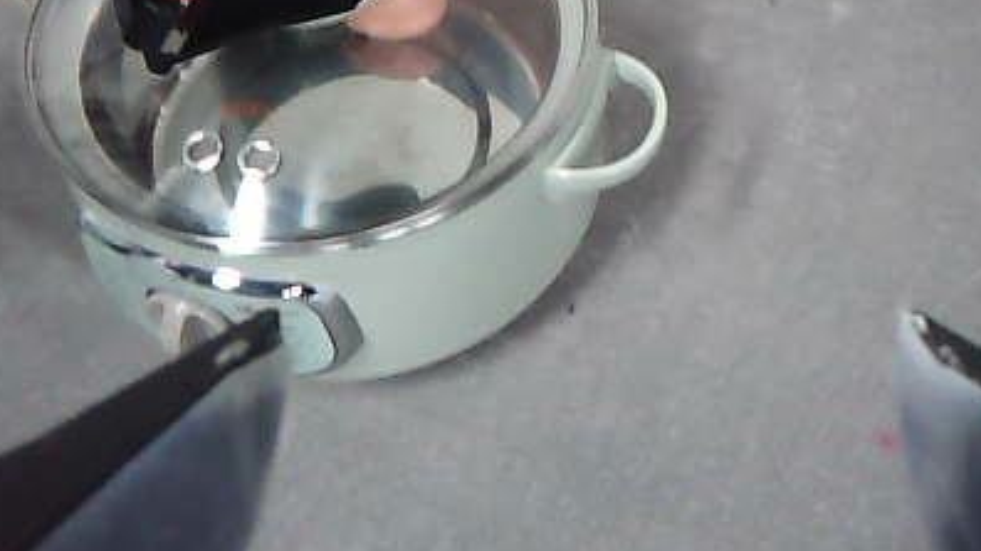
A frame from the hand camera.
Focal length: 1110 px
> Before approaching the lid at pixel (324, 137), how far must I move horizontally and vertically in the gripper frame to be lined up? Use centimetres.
left: 13.5, then down: 13.8
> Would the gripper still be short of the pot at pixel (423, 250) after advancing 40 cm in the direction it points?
nope
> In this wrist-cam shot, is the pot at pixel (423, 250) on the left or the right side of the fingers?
left
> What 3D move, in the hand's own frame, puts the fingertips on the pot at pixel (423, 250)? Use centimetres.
left: 6.5, then down: 12.8, then forward: 26.4
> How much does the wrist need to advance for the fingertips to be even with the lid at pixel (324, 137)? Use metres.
0.405
